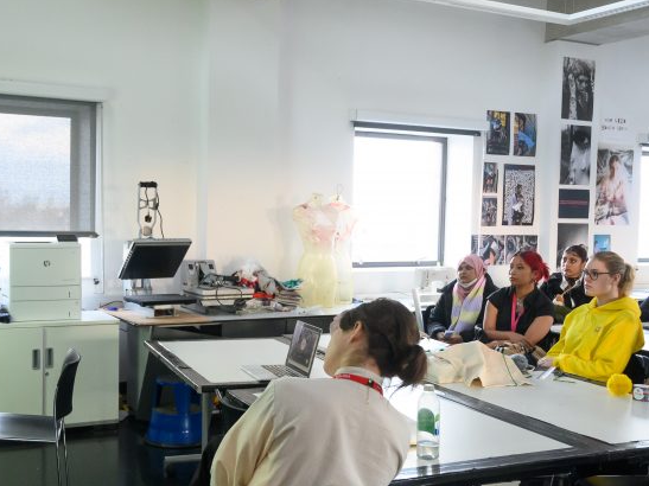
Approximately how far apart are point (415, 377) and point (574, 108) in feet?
19.7

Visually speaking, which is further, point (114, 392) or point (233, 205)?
point (233, 205)

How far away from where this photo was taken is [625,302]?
3.85m

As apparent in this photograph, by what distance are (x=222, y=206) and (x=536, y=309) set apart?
2263 millimetres

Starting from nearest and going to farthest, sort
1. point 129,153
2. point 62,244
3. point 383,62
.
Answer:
point 62,244
point 129,153
point 383,62

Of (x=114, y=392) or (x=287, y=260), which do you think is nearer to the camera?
(x=114, y=392)

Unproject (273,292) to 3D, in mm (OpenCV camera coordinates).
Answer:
(-362, 346, 5695)

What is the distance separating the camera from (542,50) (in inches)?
295

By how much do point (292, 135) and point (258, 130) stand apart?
0.41 metres

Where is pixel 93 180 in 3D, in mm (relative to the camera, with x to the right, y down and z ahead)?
(-1588, -429, 5472)

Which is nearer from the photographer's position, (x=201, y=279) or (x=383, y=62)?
(x=201, y=279)

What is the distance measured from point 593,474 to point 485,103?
14.7 ft

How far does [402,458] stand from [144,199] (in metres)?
4.01

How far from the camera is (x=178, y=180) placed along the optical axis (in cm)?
580

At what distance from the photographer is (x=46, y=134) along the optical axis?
5.31 meters

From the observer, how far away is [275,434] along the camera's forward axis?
1885mm

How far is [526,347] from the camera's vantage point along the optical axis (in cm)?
464

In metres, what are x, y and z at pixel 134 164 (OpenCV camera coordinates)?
(-1.33, -0.55, 5.61)

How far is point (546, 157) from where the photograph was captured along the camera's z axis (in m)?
7.51

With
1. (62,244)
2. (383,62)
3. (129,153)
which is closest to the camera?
(62,244)

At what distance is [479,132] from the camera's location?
280 inches

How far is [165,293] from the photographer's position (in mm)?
5553

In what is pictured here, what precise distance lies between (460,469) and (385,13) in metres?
4.97
